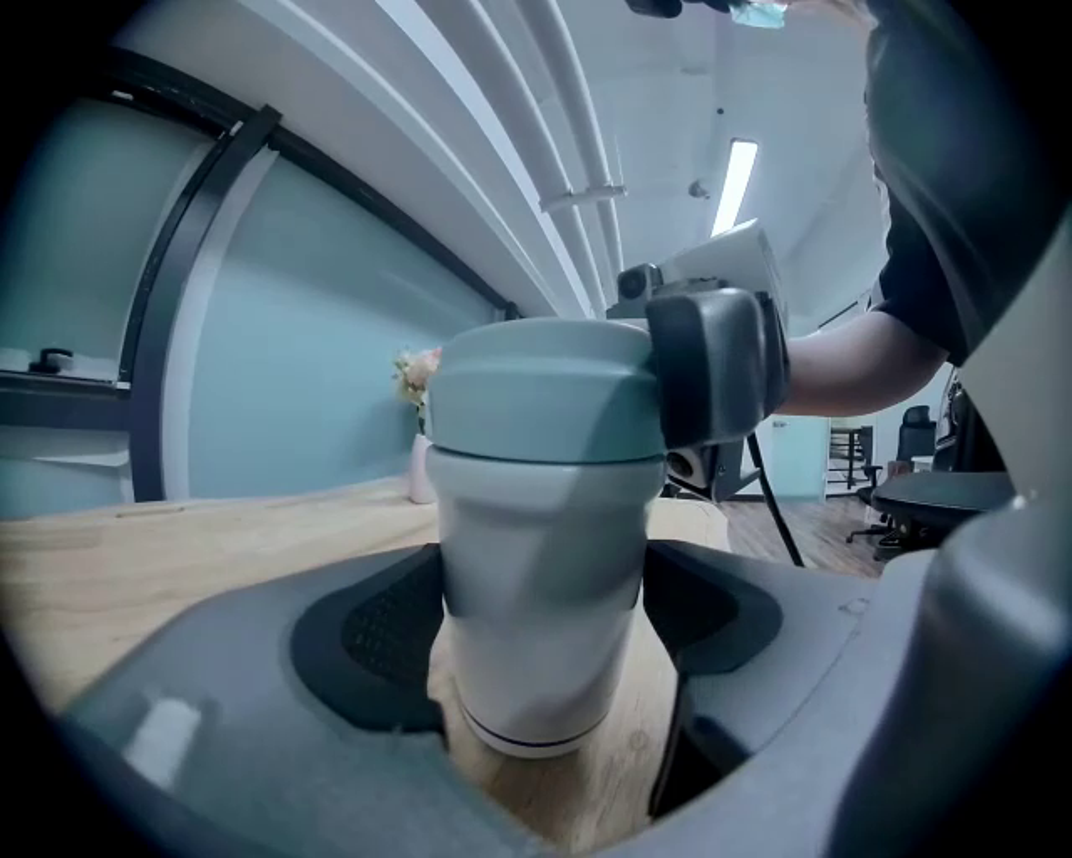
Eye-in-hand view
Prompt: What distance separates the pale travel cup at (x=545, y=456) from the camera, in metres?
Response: 0.045 metres

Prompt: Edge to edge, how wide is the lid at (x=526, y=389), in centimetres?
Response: 2.7 centimetres

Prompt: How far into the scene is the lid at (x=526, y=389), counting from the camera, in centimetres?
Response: 4.4 centimetres

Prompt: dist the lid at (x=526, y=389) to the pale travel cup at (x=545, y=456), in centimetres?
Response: 1.3 centimetres

